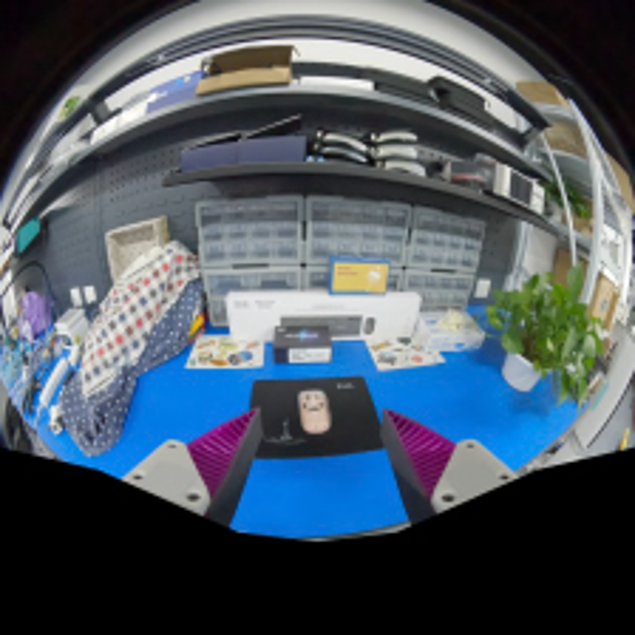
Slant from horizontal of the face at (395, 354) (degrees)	3
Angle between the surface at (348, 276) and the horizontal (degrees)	88
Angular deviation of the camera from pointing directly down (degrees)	60
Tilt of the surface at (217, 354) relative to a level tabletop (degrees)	1
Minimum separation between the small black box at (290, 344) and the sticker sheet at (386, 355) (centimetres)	11.4
